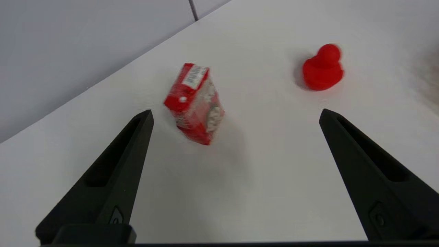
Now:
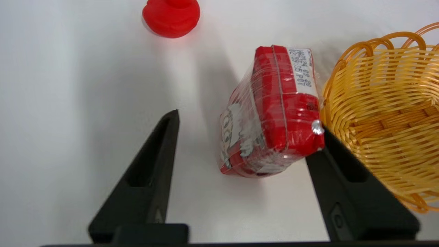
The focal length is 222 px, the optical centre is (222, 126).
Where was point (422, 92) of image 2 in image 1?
out of view
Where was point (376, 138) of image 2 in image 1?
out of view
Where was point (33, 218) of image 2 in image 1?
[330, 238]
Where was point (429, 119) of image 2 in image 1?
out of view
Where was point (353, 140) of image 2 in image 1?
out of view
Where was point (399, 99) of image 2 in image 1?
out of view
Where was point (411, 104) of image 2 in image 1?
out of view
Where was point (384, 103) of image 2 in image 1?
out of view
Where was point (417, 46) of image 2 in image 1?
out of view
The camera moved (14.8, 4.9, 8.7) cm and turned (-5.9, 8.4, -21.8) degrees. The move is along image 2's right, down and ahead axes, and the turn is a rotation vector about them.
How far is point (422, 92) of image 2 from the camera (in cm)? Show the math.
Match in image 1: out of view, so can't triangulate
Estimated depth ≈ 19.5 cm
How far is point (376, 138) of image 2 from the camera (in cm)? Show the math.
Match in image 1: out of view, so can't triangulate
Estimated depth ≈ 17.3 cm
